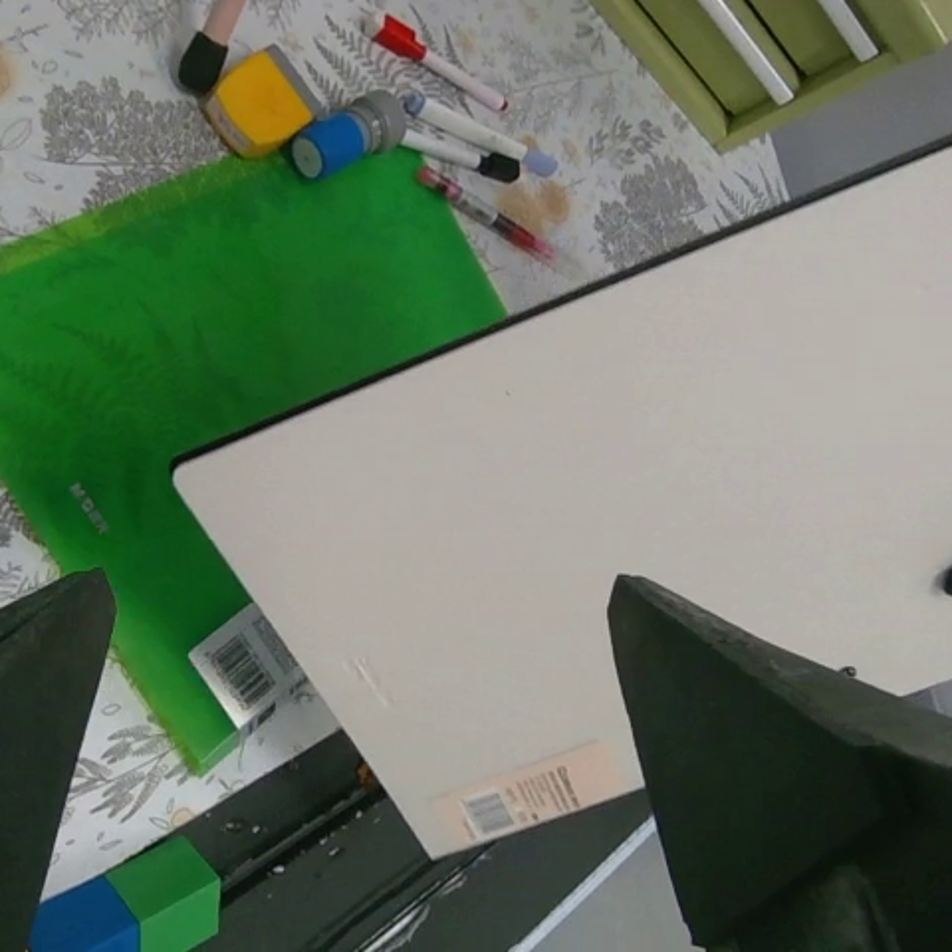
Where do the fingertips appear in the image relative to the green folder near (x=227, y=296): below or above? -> Below
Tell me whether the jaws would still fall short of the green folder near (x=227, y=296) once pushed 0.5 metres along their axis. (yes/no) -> No
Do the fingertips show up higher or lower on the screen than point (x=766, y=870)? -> Higher
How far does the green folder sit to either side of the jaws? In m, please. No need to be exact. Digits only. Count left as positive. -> +0.07
